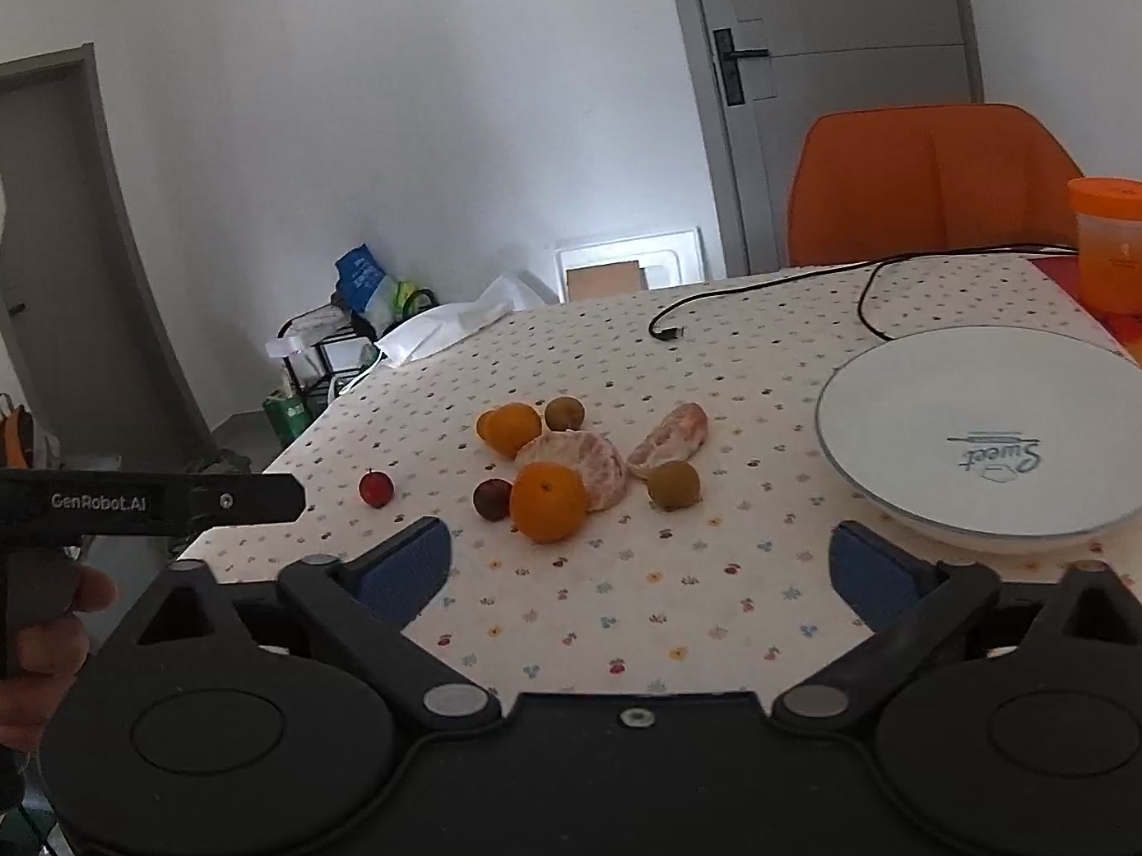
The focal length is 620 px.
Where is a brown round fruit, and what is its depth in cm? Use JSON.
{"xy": [672, 485], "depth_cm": 32.6}
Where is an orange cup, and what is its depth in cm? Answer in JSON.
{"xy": [1121, 214], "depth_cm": 37.7}
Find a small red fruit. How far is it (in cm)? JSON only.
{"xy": [375, 485], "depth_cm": 38.8}
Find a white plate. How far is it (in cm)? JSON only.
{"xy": [997, 441], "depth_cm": 30.6}
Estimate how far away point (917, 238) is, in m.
0.803
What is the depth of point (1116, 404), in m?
0.276
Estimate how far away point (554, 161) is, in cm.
184.9
